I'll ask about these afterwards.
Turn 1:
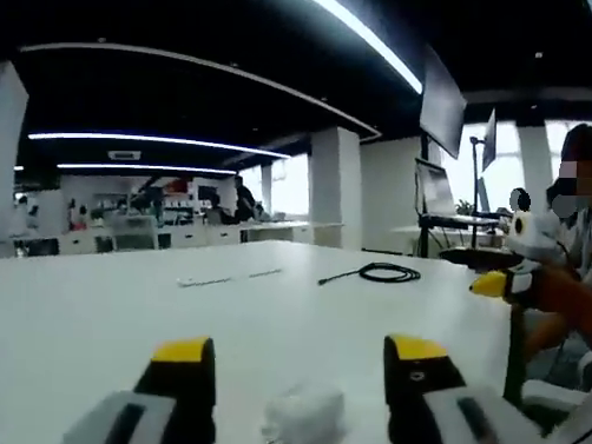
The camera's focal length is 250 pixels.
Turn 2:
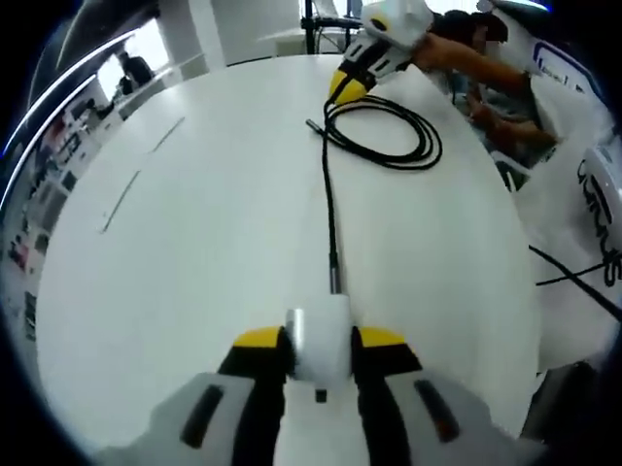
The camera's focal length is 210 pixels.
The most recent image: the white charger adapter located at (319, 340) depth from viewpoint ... 3.5in
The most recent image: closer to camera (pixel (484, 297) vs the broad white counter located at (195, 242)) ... pixel (484, 297)
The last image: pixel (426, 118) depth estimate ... 9.8in
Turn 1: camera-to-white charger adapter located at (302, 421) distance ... 4.5in
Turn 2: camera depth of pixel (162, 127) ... 12.7in
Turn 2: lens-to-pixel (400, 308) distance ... 5.1in
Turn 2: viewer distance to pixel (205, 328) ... 5.1in
